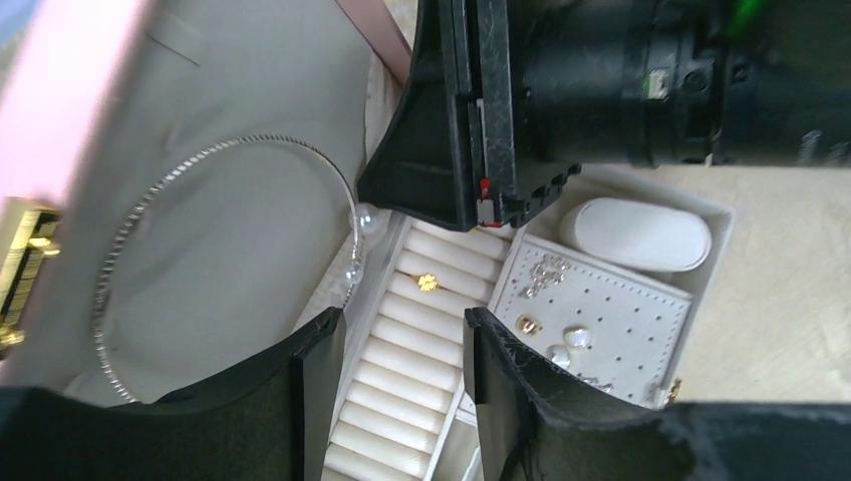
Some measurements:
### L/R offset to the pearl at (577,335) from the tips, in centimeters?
8.7 cm right

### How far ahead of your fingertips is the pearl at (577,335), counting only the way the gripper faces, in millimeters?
41 mm

